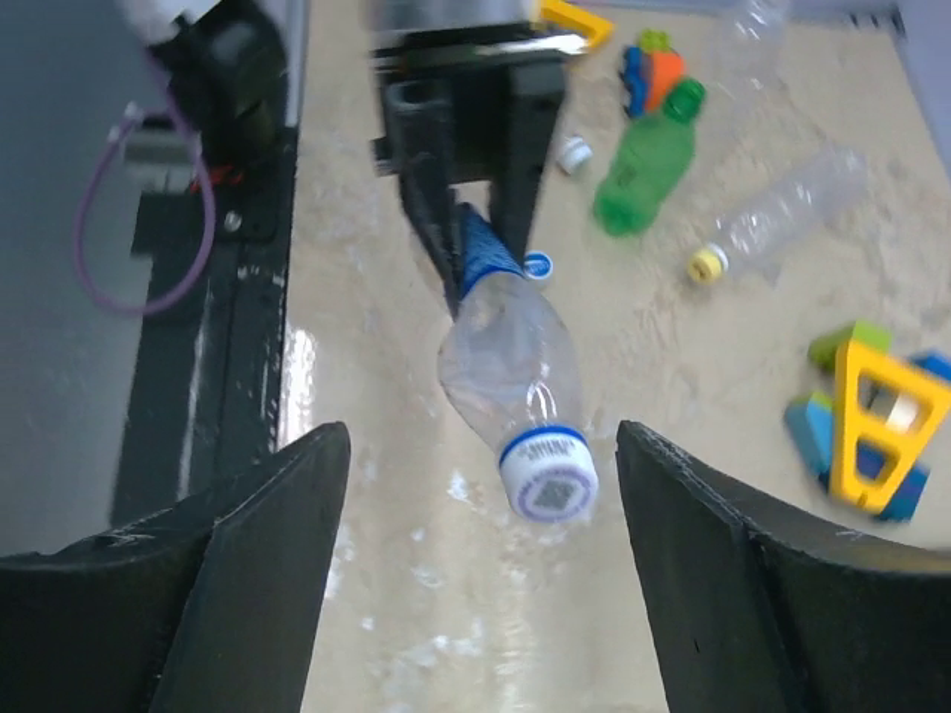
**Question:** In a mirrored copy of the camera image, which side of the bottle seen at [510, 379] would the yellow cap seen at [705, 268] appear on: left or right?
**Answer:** left

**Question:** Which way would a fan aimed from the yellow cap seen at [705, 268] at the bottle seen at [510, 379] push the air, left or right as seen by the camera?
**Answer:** left

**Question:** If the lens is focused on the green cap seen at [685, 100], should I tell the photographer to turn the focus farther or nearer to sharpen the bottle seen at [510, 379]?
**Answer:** nearer

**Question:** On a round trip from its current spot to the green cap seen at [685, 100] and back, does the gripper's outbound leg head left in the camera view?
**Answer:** no

